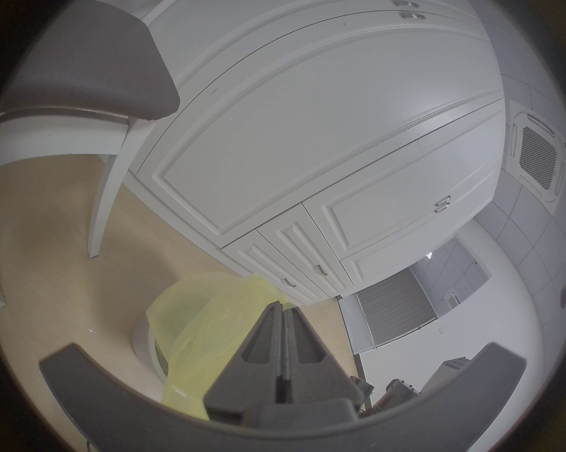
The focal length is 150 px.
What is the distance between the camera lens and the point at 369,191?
46.5cm

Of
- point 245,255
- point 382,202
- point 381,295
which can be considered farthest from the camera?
point 381,295

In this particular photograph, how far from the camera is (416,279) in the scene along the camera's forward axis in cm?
461.1

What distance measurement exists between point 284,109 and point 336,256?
0.608m

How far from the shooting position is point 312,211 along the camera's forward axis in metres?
0.498

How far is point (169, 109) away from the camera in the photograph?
0.341 feet

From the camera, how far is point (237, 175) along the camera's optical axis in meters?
0.399

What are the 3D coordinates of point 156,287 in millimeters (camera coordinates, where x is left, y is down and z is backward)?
(374, 181, -351)

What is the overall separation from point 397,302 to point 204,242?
6.877 meters

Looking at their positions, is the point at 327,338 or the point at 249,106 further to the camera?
the point at 327,338

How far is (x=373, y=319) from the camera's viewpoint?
4777 millimetres

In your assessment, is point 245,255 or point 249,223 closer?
point 249,223

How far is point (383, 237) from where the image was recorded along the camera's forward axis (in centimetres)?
62.5

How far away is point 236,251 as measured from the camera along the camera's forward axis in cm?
59.6

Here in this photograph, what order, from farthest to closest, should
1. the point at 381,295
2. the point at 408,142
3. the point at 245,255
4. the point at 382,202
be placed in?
the point at 381,295 > the point at 245,255 > the point at 382,202 > the point at 408,142

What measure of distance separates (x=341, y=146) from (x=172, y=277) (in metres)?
0.645

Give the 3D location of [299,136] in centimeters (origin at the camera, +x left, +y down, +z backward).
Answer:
(-4.0, -22.5, -34.5)

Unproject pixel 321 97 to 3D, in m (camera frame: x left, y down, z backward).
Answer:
(-0.089, -0.302, -0.285)

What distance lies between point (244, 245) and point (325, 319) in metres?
1.393

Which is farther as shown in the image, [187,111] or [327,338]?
[327,338]

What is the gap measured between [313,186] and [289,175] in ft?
0.259

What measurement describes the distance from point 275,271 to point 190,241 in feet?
1.303

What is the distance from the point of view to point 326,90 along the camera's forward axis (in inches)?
10.74
